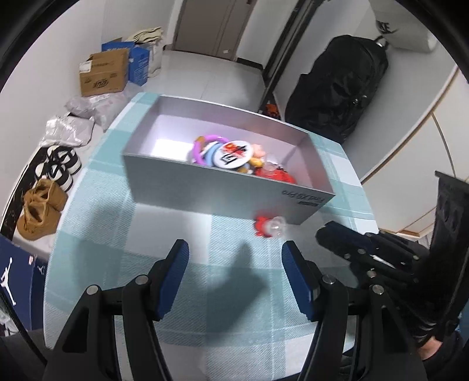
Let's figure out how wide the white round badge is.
about 1.7 inches

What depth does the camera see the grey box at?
about 4.8 inches

